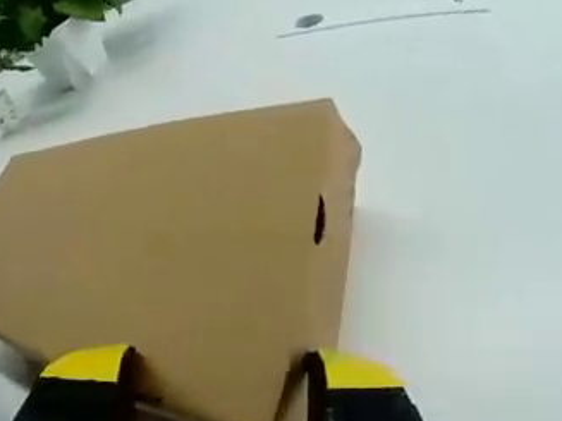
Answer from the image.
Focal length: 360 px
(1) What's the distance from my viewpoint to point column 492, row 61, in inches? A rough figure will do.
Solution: Maybe 12 in.
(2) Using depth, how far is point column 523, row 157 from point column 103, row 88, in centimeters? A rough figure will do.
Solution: It comes to 59 cm.
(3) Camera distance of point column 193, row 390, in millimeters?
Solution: Looks like 101 mm.
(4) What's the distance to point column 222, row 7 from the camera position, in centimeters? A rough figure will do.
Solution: 60 cm or so.
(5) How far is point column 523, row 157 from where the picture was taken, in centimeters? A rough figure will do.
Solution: Roughly 23 cm from the viewpoint.
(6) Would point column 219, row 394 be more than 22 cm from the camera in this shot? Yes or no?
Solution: no
